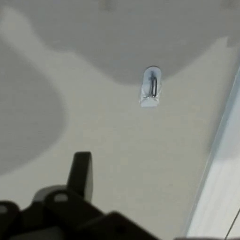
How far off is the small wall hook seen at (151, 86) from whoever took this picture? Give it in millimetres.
313
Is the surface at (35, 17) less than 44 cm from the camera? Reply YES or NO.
YES.
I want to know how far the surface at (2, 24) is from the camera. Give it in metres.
0.274
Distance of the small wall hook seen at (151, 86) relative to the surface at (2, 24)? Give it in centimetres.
13.5
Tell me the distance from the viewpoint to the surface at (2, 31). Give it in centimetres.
27.7
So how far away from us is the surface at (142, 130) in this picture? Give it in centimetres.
34.6
